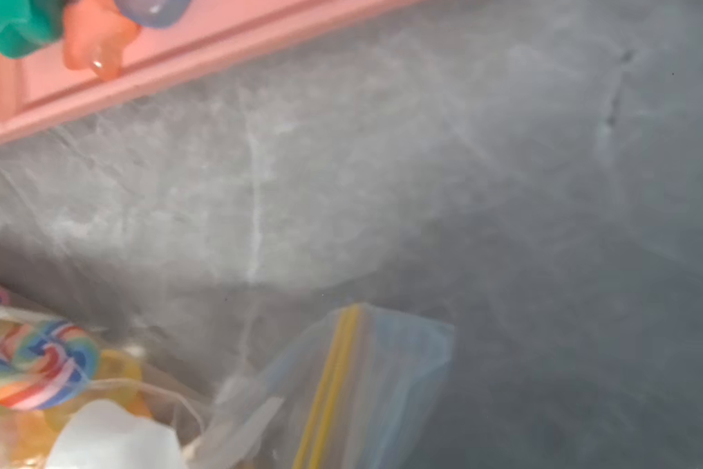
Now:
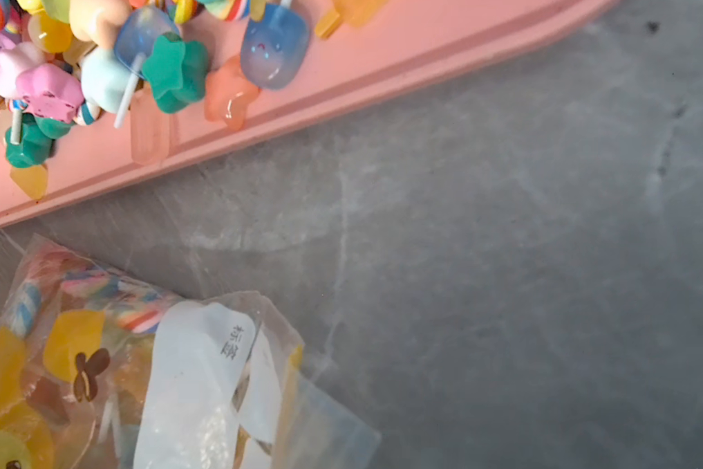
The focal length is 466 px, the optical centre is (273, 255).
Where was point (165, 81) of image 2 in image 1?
[3, 10]
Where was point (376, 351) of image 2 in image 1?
[303, 346]
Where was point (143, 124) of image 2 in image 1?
out of view
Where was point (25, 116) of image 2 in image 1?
out of view
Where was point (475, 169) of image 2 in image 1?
[412, 125]
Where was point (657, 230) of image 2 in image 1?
[609, 186]
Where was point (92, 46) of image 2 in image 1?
out of view
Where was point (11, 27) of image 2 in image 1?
out of view
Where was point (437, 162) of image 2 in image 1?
[367, 117]
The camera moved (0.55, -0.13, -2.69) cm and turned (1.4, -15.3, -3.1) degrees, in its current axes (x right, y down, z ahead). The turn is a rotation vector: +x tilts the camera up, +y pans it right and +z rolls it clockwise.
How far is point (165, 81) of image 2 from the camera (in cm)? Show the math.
Match in image 1: (3, 10)
Lens distortion: small, but non-square pixels can throw off triangulation
Depth by eye ≈ 15.2 cm
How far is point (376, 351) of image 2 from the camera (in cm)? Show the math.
Match in image 1: (303, 346)
Lens distortion: small
Without the rotation = (303, 346) rotated by (-1.4, 15.3, 3.1) degrees = (428, 368)
Parallax in x = 428 − 376 = 52 px
Pixels from centre = 428 − 273 = 155 px
Depth = (focal length × move right − pixels from centre × move ahead) ÷ parallax = (466 × 0.55 − 155 × (-2.69)) ÷ 52 = (256.3 − (-416.95)) ÷ 52 = 673.25 ÷ 52 = 12.9 cm
